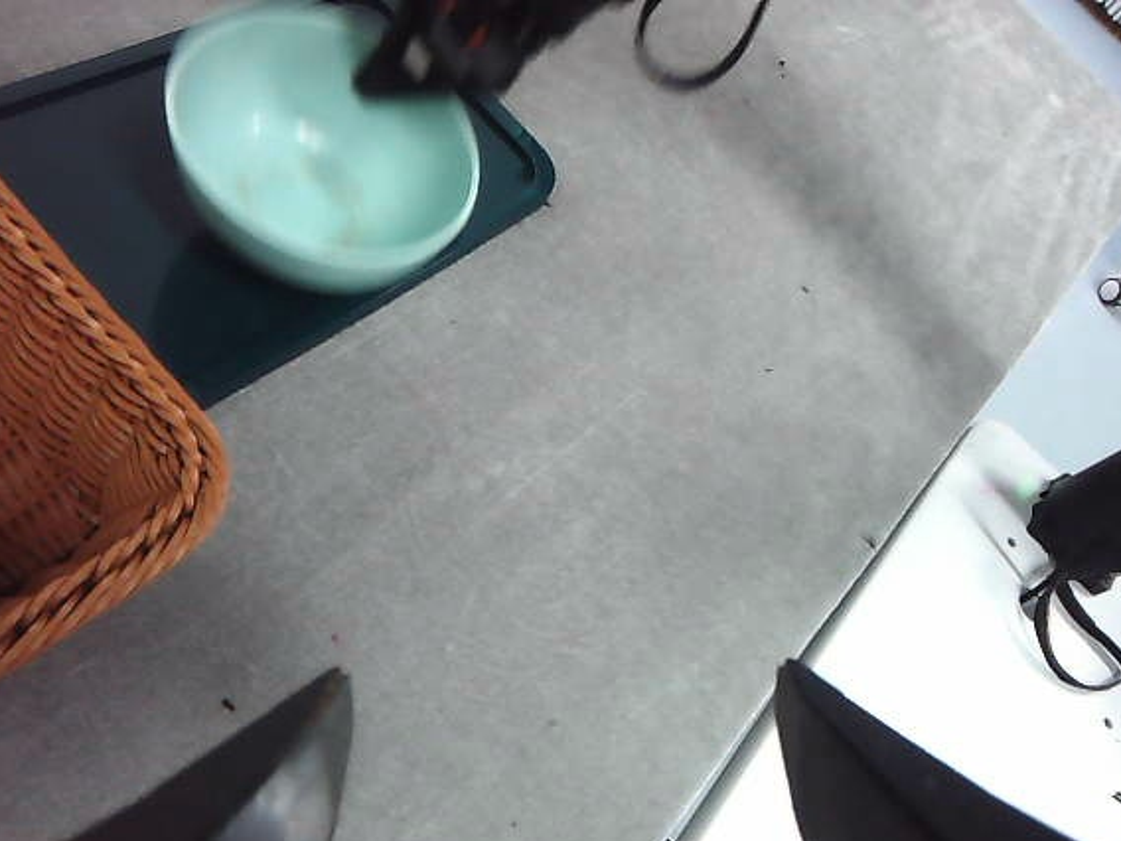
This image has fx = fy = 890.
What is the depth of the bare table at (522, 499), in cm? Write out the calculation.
Physical span: about 25.1 cm
Endpoints: (339, 335), (758, 711)
Span in pixels = sqrt((758 - 339)^2 + (711 - 335)^2) = 563 px
Distance = focal length * physical span / span in pixels = 890 * 25.1 / 563 = 39.7 cm
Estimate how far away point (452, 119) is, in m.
0.395
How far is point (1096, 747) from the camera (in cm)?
46.8
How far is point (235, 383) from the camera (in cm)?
36.7
